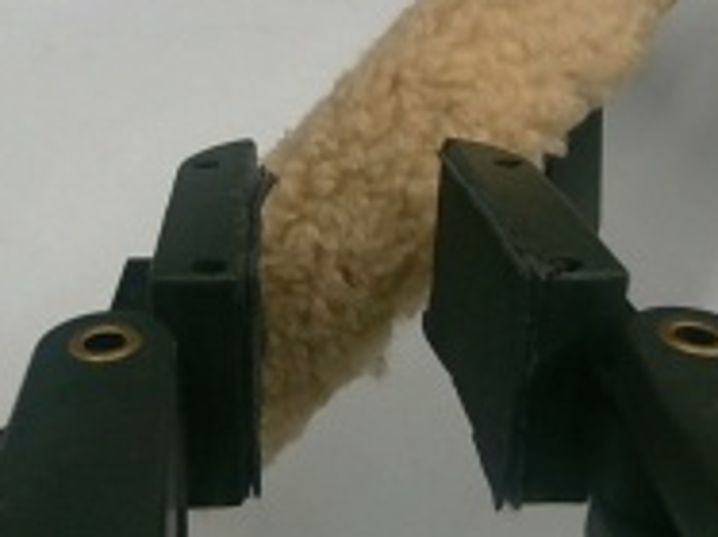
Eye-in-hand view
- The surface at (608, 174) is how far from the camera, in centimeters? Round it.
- ~30 centimeters.
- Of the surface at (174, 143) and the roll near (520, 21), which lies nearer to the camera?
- The roll near (520, 21).
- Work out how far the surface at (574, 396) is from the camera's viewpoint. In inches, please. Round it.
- ~3 inches.
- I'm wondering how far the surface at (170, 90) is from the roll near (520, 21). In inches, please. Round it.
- ~7 inches.
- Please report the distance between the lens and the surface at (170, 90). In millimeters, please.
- ~274 millimeters.
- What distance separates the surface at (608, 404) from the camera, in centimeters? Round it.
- ~8 centimeters.
